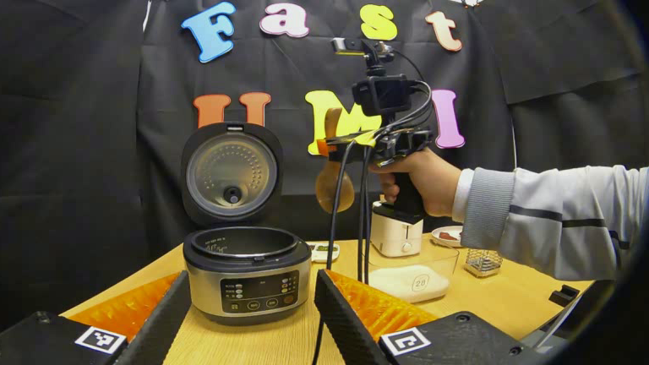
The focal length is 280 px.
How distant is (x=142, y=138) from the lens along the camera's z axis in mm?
898

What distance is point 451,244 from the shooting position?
81.3 centimetres

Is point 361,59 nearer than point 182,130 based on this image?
No

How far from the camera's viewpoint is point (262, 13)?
98.8 cm

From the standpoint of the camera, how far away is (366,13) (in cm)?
104.7

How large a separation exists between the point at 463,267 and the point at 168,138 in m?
1.137

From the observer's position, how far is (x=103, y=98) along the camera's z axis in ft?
2.235

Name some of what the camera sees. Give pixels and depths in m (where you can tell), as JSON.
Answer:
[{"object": "chopstick holder", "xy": [482, 262]}, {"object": "rice cooker", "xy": [247, 278], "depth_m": 0.373}]

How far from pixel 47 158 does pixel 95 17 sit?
63.6cm

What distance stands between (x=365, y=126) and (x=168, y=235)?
3.121ft

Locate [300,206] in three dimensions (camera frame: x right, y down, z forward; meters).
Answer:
(-0.090, 0.105, 1.027)

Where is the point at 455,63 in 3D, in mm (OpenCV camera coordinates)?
(659, -600, 1060)

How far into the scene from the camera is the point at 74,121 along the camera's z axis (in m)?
0.571

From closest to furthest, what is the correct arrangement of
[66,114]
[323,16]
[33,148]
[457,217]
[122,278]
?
[457,217] < [33,148] < [66,114] < [122,278] < [323,16]

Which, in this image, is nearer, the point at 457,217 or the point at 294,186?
the point at 457,217

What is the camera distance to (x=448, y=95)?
1.057 meters

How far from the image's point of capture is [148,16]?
0.840 meters

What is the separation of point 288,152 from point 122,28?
0.933 meters
